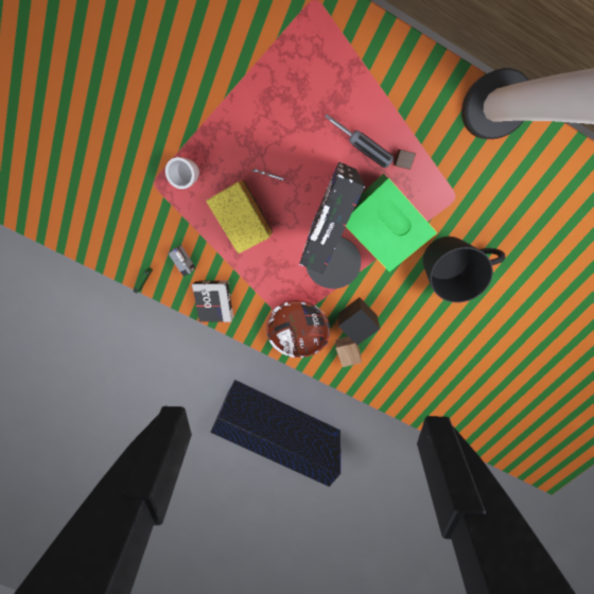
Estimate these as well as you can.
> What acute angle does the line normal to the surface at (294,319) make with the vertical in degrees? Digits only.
0
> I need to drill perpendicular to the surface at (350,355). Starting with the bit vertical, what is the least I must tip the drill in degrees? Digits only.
0
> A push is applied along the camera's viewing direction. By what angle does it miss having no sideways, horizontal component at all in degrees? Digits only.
25
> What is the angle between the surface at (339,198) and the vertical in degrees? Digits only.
90
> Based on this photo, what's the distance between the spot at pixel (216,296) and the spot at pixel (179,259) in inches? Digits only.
3.8
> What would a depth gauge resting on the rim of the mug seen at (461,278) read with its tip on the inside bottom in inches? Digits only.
3.3
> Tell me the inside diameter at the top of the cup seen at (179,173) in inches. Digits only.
1.6
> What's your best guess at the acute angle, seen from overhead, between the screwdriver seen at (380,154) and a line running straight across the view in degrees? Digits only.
33
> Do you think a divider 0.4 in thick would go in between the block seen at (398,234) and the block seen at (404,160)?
Yes
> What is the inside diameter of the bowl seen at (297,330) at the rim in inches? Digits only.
4.5
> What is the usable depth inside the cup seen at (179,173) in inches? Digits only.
1.2
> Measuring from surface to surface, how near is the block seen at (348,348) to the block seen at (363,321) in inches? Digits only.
0.4
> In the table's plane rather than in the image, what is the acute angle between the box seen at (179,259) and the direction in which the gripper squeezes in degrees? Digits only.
62
